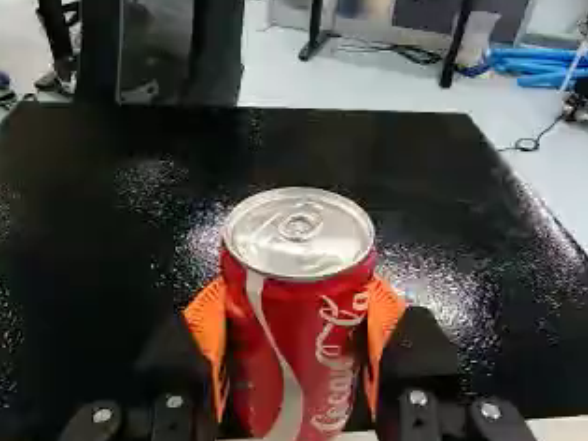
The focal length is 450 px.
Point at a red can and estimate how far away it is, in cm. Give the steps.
Position in the image: (297, 255)
Endpoints: (228, 318), (364, 318)
Span in the image = 364 - 228 = 136 px
True span: about 4.8 cm
Distance = focal length * true span / span in the image = 450 * 4.8 / 136 = 15.9 cm
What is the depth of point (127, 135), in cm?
39.8
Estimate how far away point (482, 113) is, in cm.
246.9
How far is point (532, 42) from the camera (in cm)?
290.5
